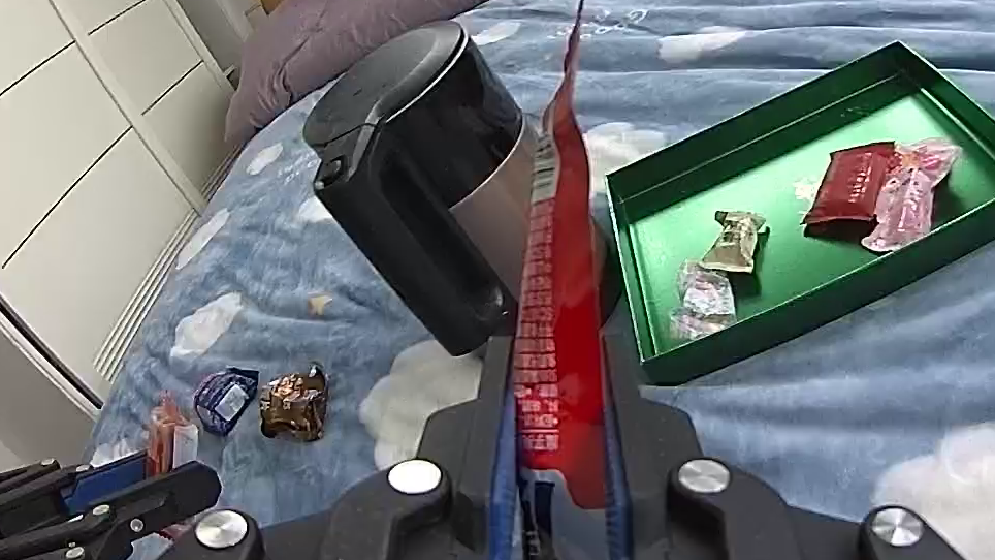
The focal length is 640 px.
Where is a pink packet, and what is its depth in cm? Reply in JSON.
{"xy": [919, 170], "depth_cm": 39.6}
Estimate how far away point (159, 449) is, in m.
0.190
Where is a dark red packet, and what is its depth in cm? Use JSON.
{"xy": [856, 175], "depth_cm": 43.2}
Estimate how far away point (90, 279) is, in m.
1.188
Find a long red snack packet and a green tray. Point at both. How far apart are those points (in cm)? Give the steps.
Long red snack packet: pixel (557, 371), depth ≈ 10.0 cm
Green tray: pixel (752, 161), depth ≈ 52.5 cm
Offset across the image ≈ 17.9 cm
Depth offset = 52.5 - 10.0 = 42.5 cm
Distance = √(offset across the image² + depth offset²) = √(17.9² + 42.5²) = 46.1 cm
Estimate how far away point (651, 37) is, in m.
0.796
